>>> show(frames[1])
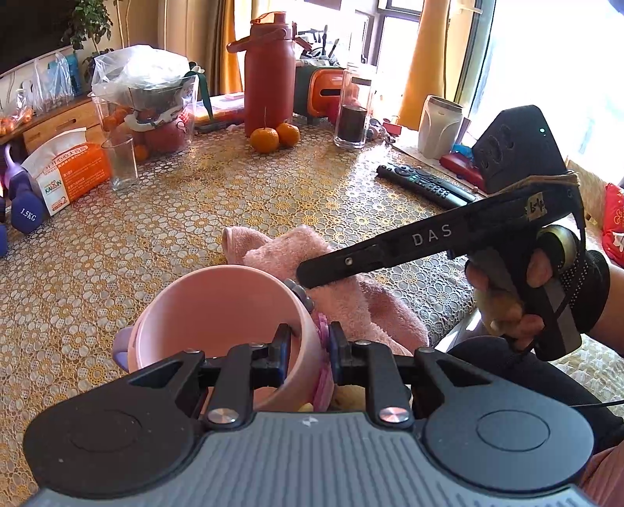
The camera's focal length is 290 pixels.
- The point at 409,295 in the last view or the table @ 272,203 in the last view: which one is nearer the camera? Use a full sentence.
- Comparing how far the point at 409,295 in the last view and the table @ 272,203 in the last view are from the camera, the nearer is the point at 409,295 in the last view.
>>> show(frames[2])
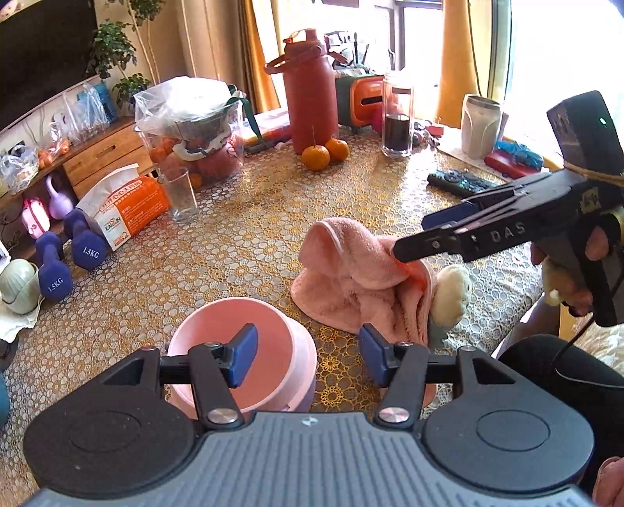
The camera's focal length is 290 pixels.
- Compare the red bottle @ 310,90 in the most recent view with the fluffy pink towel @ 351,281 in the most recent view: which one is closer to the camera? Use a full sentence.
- Looking at the red bottle @ 310,90 in the most recent view and the fluffy pink towel @ 351,281 in the most recent view, the camera sits closer to the fluffy pink towel.
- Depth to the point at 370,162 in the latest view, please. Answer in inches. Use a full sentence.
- The distance between the camera and the point at 370,162 in the latest view comes out to 21.2 inches.
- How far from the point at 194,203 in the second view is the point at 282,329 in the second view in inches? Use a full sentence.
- The estimated distance from the point at 194,203 in the second view to the point at 282,329 in the second view is 13.8 inches.
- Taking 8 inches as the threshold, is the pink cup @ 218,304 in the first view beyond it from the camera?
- No.
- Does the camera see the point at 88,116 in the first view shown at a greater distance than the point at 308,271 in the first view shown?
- Yes.
